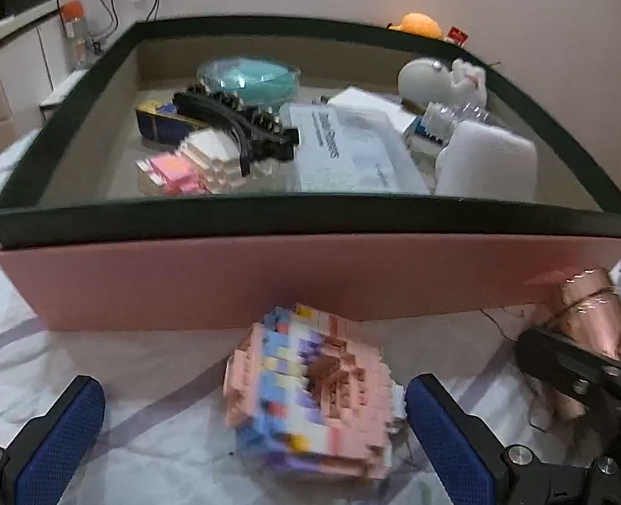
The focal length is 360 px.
Along the optical axis, what's the offset from the point at (94, 300) to the point at (552, 181) in mm?
95 mm
Along the optical axis, what's the offset from the point at (422, 216) to the point at (468, 360) in mm?
28 mm
Along the optical axis, what's the offset from the point at (299, 348) to the point at (237, 50) in mm?
154 mm
What depth does the camera see the point at (357, 429) at in mm?
89 mm
Measure the straight-line distance from the point at (299, 348) to the point at (468, 360). (Unit: mm)
77 mm
Please compute the straight-line distance between the point at (94, 300) and the point at (552, 181). (Unit: mm)
257 mm
